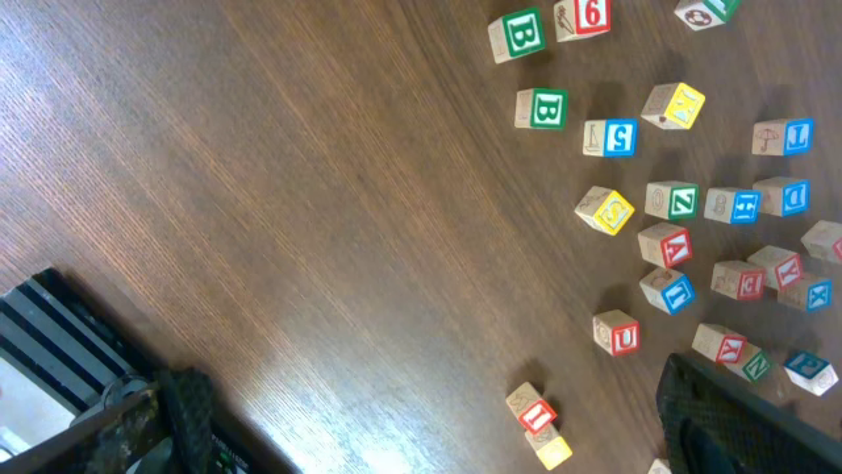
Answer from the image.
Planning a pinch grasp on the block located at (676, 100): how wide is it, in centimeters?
4.3 centimetres.
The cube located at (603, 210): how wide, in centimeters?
4.1 centimetres.
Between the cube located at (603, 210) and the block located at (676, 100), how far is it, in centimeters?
11.0 centimetres.
